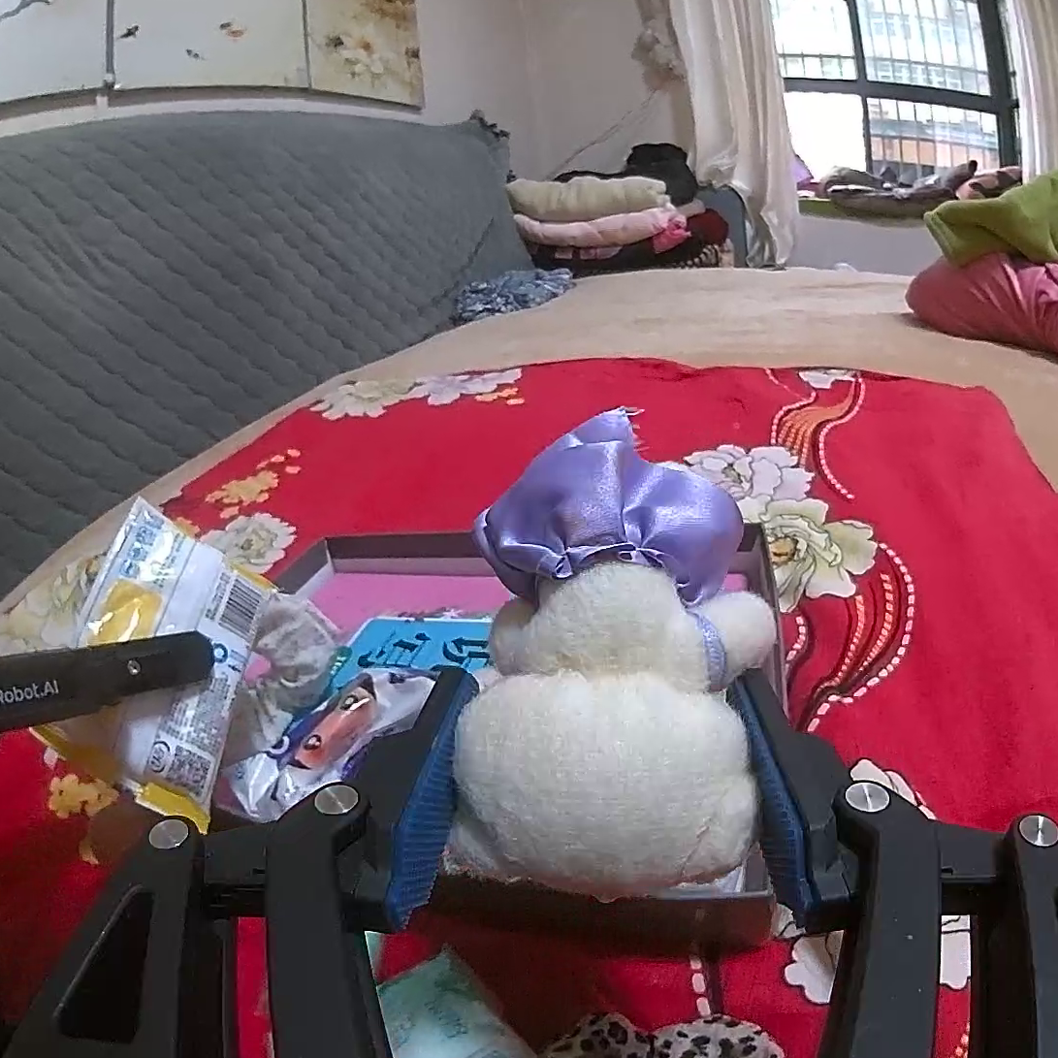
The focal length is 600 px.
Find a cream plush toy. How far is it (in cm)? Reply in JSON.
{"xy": [604, 775], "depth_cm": 8.8}
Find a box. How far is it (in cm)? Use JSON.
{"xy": [356, 578], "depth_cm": 38.9}
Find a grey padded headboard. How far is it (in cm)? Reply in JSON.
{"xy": [335, 253], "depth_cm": 98.0}
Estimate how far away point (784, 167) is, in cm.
215.6
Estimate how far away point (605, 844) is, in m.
0.085
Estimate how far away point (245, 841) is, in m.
0.066
